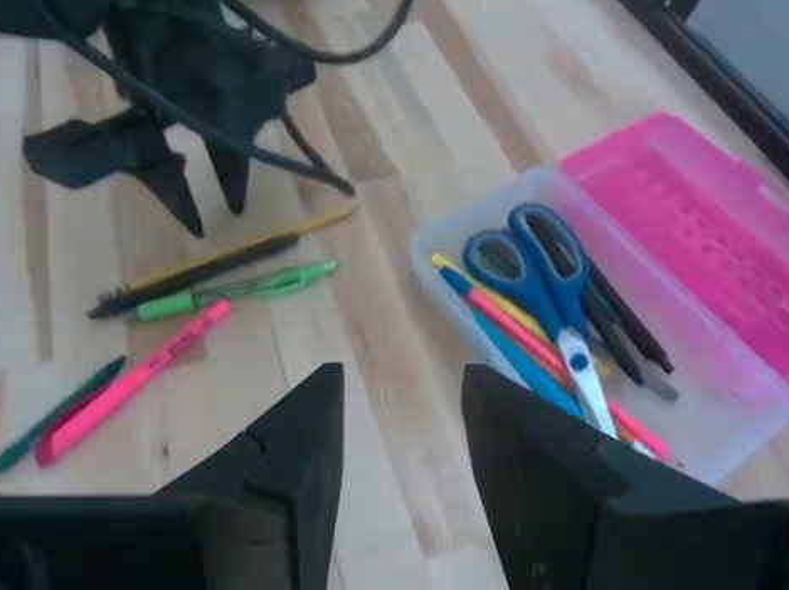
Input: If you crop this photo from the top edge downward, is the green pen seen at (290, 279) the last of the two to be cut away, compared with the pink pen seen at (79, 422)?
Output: no
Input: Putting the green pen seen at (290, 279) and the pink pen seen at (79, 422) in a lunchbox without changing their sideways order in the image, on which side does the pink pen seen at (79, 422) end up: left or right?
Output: left
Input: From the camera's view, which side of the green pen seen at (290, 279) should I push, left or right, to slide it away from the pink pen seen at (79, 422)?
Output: left
